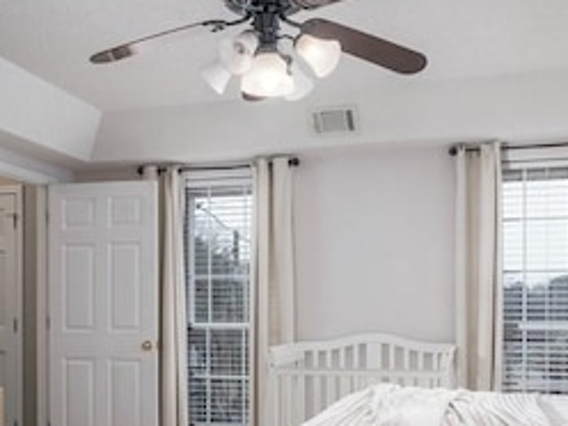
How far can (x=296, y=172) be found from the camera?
4.76 m

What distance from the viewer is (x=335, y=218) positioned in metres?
4.65

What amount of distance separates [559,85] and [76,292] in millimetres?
3458

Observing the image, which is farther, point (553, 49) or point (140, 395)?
point (140, 395)

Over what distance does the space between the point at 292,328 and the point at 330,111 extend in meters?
1.47

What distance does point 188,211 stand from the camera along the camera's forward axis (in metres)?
5.01

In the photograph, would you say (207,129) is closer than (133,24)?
No

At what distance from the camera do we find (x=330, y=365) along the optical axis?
4427 mm

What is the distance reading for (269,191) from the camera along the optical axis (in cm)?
469

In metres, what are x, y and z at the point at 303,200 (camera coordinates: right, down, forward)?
(0.14, -0.06, 4.73)

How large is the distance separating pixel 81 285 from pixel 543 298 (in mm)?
3221

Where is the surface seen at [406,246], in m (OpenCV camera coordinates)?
(0.84, 0.25, 4.50)

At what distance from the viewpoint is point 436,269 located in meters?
4.41

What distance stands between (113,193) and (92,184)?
0.18m

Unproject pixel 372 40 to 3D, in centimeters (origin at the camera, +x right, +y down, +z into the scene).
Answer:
(32, -60, 248)

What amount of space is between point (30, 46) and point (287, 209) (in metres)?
1.89

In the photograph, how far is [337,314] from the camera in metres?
4.53

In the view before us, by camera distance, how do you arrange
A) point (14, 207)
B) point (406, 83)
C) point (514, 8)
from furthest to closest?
point (14, 207) > point (406, 83) > point (514, 8)

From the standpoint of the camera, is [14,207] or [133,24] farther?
[14,207]

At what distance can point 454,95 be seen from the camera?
414 centimetres

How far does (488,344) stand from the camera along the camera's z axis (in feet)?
13.5

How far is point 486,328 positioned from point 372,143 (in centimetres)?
141

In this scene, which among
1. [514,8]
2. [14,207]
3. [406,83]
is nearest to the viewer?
[514,8]
